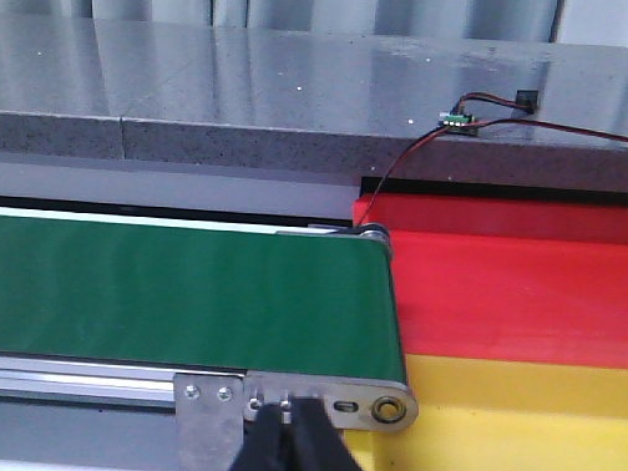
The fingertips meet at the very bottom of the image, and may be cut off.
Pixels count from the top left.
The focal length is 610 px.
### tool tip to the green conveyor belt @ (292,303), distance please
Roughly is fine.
It measures 230 mm.

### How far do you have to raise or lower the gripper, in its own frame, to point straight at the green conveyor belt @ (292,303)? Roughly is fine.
Go 61 mm down.

